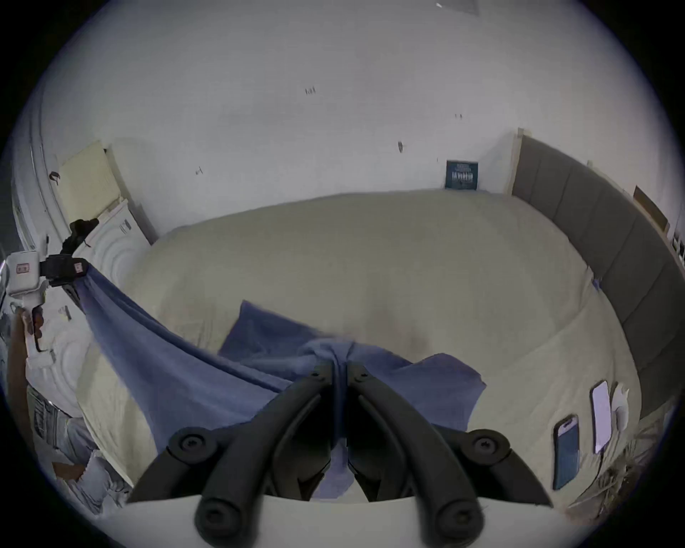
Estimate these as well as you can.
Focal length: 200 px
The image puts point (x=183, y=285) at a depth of 55.4 centimeters.
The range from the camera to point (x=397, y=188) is 88.0 centimeters.
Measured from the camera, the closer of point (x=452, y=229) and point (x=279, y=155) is point (x=452, y=229).
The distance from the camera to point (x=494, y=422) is 21.1 centimeters.
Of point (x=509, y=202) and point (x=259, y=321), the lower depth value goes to point (x=259, y=321).
